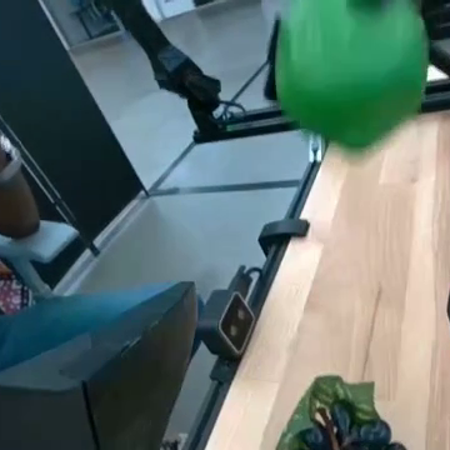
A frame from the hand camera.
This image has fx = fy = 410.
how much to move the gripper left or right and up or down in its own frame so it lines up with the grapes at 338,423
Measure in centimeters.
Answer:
Go 2.4 centimeters right and 15.1 centimeters down.
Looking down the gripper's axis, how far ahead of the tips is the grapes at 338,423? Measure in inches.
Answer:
Roughly 3.9 inches ahead of the tips.
